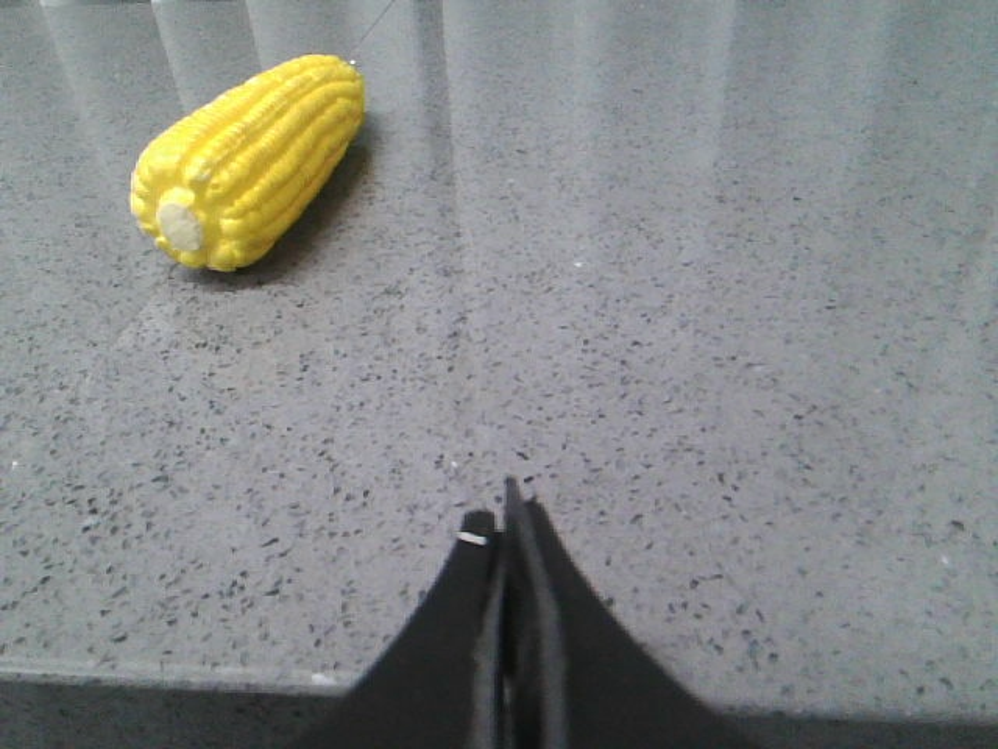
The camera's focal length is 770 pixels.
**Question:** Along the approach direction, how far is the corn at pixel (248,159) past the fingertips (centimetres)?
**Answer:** Around 17.0 centimetres.

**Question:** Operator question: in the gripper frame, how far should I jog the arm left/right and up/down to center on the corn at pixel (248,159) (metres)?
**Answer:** Left: 0.088 metres, up: 0.041 metres.

